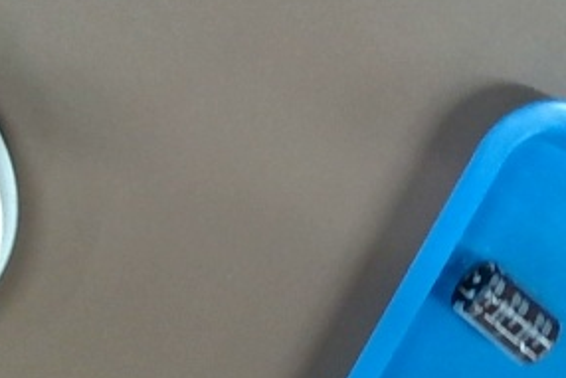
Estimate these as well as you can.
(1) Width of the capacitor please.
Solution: 0.027 m
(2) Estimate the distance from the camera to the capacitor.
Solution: 0.359 m
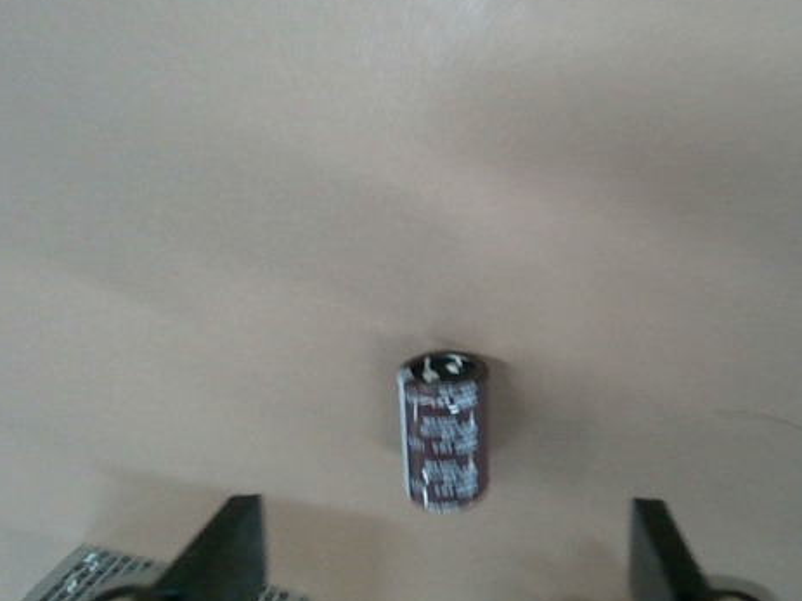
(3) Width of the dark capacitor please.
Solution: 0.029 m
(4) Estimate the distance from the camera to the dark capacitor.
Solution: 0.220 m
